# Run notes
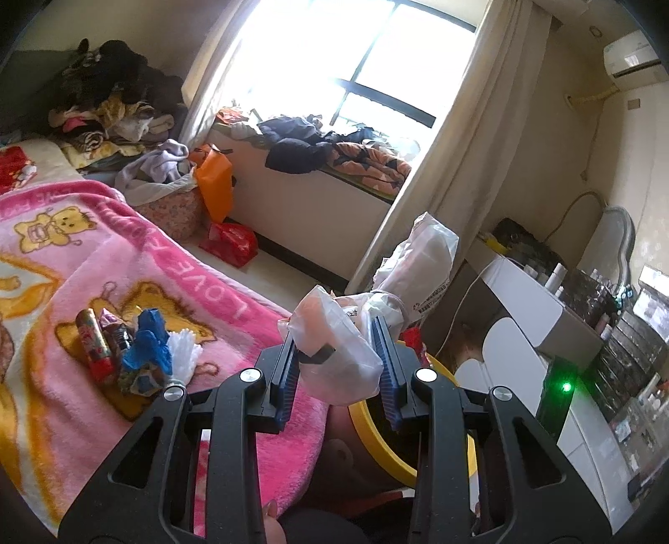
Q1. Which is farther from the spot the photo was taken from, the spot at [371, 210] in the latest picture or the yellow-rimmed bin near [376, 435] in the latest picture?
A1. the spot at [371, 210] in the latest picture

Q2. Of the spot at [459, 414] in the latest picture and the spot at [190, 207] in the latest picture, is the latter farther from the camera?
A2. yes

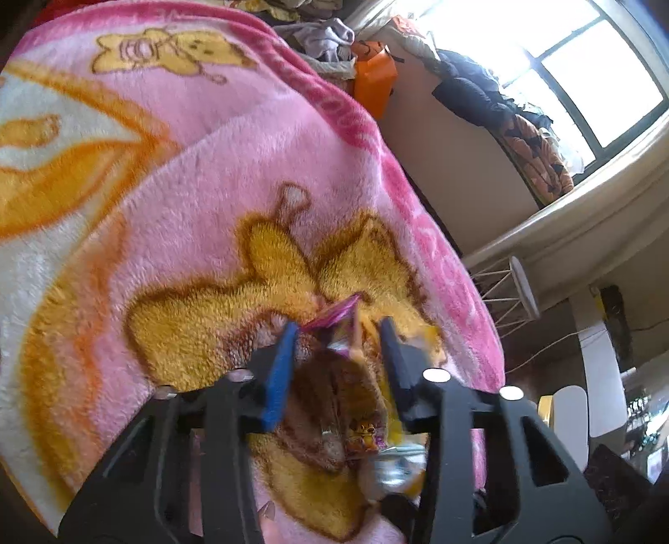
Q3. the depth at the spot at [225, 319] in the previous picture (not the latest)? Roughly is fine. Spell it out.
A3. thirty-six centimetres

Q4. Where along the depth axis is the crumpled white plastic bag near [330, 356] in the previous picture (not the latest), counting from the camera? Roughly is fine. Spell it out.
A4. nine centimetres

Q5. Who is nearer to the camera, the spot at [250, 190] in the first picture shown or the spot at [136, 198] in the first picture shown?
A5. the spot at [136, 198] in the first picture shown

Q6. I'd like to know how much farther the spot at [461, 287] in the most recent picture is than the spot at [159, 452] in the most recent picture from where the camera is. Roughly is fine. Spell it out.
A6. twenty-one centimetres

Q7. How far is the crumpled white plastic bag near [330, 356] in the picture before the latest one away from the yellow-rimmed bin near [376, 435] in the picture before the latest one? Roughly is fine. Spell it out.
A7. twenty-one centimetres

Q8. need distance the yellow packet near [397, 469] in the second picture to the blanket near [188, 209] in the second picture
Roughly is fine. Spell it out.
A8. seventeen centimetres

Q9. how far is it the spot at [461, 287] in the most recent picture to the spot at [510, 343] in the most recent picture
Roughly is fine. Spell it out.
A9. one hundred thirty-nine centimetres

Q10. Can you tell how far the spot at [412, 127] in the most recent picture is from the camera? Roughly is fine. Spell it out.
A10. one hundred twenty-four centimetres

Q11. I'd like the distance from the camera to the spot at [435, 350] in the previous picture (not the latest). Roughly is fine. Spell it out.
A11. one hundred forty-six centimetres

